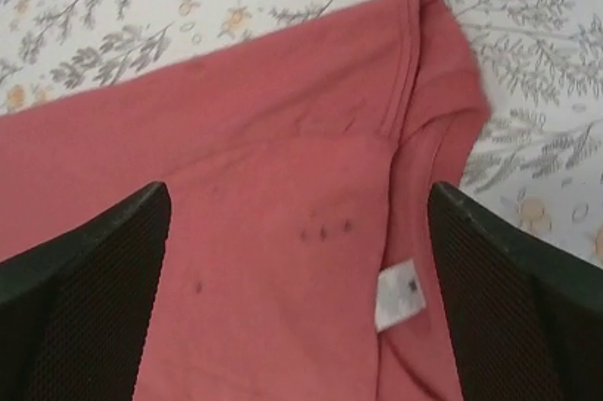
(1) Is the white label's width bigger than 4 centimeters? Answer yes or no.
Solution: no
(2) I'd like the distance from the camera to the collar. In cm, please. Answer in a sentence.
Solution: I'd estimate 30.3 centimeters.
